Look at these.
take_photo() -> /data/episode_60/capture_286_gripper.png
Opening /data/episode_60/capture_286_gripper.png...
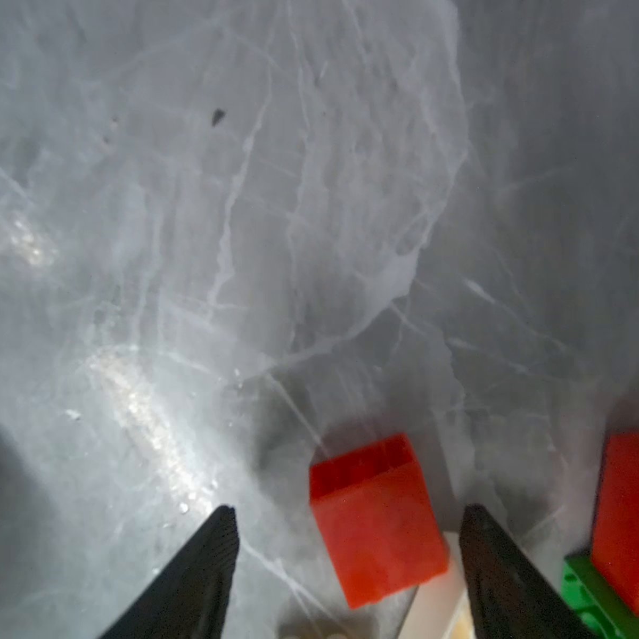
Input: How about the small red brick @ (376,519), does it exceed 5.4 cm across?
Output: no
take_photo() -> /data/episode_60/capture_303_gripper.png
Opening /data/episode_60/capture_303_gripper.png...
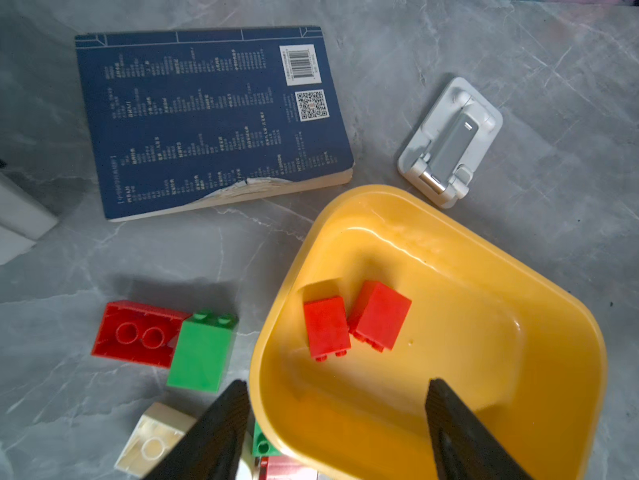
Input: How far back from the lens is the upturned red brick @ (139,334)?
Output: Roughly 17.5 cm.
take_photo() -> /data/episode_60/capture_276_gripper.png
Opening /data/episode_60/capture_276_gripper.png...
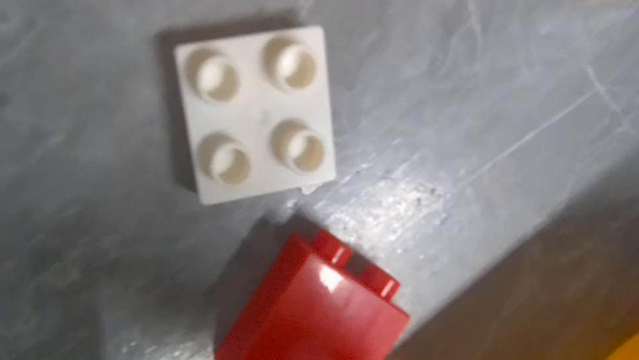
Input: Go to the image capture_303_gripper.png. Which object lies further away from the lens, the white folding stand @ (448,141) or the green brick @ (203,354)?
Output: The white folding stand, it's more distant.
